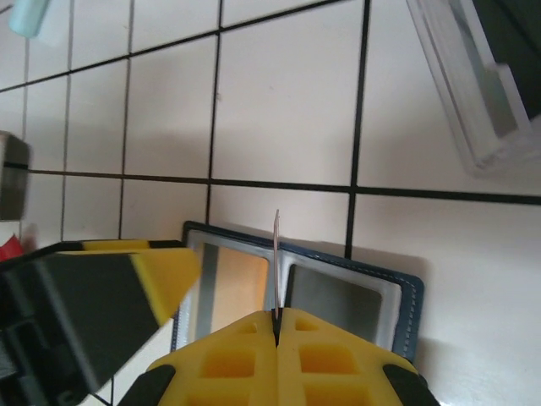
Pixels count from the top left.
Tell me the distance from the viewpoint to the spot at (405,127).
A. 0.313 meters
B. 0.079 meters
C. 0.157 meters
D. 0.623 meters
C
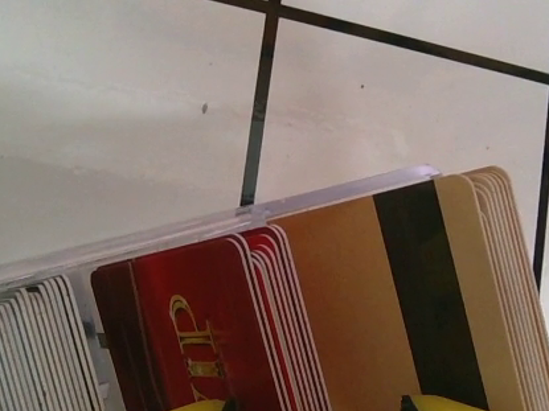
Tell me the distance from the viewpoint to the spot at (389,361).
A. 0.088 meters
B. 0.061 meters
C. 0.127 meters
A
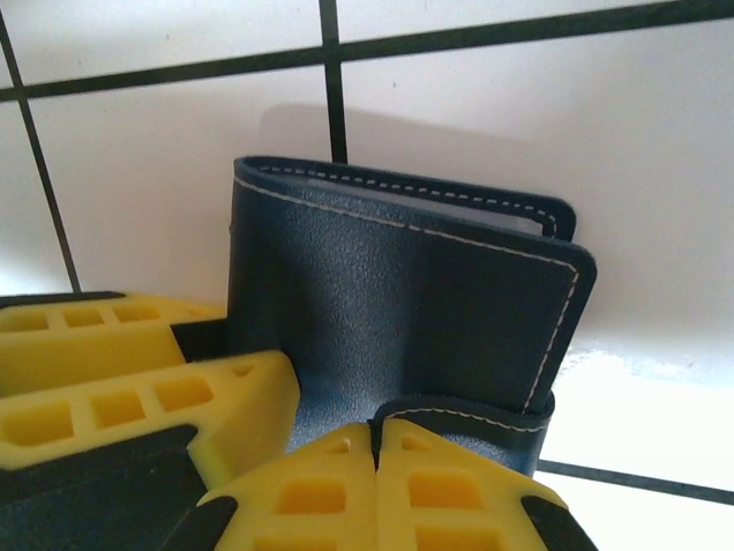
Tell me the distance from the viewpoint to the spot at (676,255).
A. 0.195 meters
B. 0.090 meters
B
